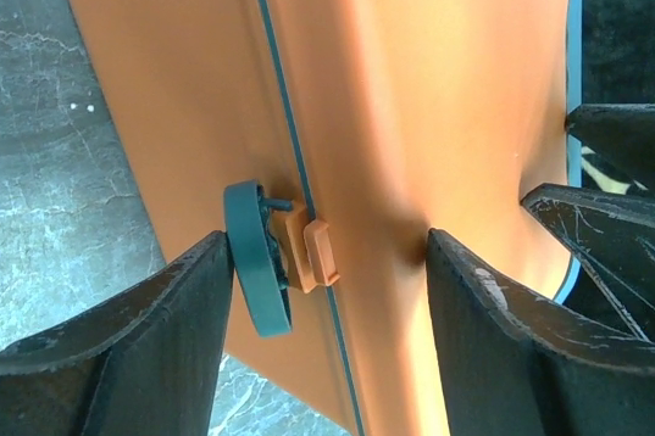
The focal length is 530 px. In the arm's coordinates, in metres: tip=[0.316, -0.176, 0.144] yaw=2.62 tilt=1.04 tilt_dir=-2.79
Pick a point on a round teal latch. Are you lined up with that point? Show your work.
Round teal latch: at (248, 207)
Going straight down, the gripper lands at: (327, 239)
Error right in the picture ~ -0.018 m
Error up in the picture ~ 0.011 m
Picture right, in the arm's axes = (cos(yaw), sin(yaw)) = (cos(2.62), sin(2.62)) = (-0.867, 0.498)
Picture up, in the arm's axes = (-sin(yaw), cos(yaw)) = (-0.498, -0.867)
Move = error right * picture right + error up * picture up = -0.018 * (-0.867, 0.498) + 0.011 * (-0.498, -0.867) = (0.010, -0.019) m
New position = tip + move = (0.316, -0.176) + (0.010, -0.019) = (0.326, -0.195) m
Length of the move = sqrt(0.010**2 + (-0.019)**2) = 0.021 m
Lined up (within 0.02 m)? 0.021 >= 0.02, so no
